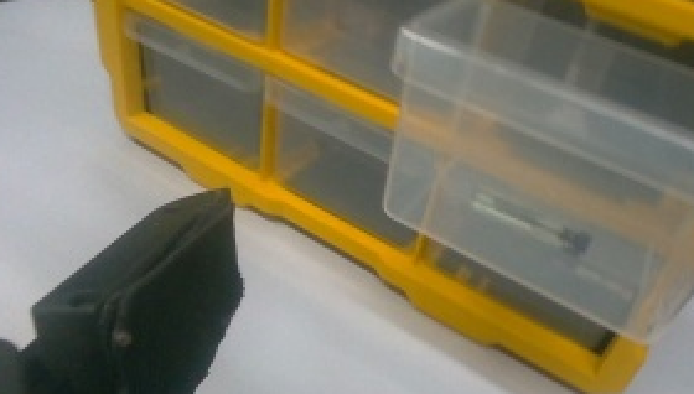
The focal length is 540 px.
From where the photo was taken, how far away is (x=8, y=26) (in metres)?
0.558

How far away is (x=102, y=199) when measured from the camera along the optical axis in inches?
15.07

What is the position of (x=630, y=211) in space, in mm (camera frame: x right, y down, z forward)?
(89, 5, 160)

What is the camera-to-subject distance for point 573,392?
298 millimetres

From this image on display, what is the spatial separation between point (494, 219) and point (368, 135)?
0.124 meters

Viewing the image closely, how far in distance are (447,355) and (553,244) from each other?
0.151m

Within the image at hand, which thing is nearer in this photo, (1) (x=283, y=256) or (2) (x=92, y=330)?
(2) (x=92, y=330)

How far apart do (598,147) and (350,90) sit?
0.176 m

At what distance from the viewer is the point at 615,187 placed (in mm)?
158

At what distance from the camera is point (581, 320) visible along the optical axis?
0.287 metres

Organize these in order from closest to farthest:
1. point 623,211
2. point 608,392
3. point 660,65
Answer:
point 623,211
point 660,65
point 608,392

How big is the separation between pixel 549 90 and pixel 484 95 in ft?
0.063

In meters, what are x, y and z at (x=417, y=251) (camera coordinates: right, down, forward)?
(0.044, 0.033, 0.326)

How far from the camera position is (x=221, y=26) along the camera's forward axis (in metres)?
0.335

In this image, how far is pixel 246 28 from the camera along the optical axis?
326mm

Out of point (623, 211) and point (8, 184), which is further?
point (8, 184)

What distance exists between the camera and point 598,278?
7.01 inches

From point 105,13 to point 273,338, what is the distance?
0.244 m

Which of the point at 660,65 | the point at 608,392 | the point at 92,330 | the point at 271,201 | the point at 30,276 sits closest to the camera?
the point at 92,330

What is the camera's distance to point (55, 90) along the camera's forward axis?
48.0 cm

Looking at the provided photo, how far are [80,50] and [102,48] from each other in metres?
0.167

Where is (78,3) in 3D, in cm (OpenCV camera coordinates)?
(-29.1, -21.2, 62.2)
